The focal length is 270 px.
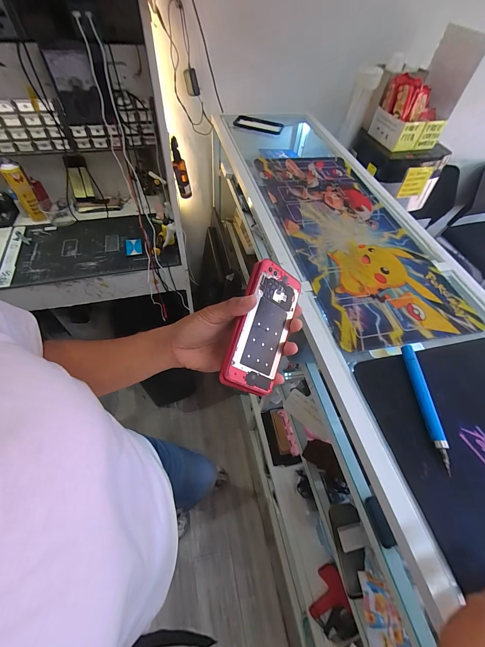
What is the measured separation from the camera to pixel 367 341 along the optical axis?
0.479 meters

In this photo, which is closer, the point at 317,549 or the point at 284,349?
the point at 284,349

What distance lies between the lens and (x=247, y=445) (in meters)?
1.351

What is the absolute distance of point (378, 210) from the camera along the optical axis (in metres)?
0.711

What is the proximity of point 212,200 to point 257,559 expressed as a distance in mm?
1566

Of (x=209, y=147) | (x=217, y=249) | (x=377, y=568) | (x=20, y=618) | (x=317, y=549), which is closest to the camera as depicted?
(x=20, y=618)

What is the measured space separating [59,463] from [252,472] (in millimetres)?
1246

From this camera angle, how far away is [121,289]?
95.5cm

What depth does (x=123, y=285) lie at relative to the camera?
0.939 m

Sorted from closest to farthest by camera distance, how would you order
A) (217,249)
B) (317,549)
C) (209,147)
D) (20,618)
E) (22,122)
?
(20,618) < (22,122) < (317,549) < (209,147) < (217,249)

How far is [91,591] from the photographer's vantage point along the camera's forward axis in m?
0.186

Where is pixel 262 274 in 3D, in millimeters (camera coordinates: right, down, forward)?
(24, -58, 326)

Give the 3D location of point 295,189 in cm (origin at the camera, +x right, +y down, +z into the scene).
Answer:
(14.4, -36.3, 74.1)

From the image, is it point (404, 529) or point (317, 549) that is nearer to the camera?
point (404, 529)

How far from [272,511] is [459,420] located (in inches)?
41.61

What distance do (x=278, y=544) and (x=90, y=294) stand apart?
123.0 centimetres

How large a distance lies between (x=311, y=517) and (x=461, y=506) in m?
0.735

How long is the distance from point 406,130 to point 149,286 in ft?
3.473

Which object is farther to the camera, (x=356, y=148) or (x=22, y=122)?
(x=356, y=148)

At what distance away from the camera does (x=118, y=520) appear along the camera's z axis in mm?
240

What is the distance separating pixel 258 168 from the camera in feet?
2.629

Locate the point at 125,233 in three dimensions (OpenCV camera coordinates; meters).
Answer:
(-0.434, -0.332, 1.010)

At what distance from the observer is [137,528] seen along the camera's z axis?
0.889 feet
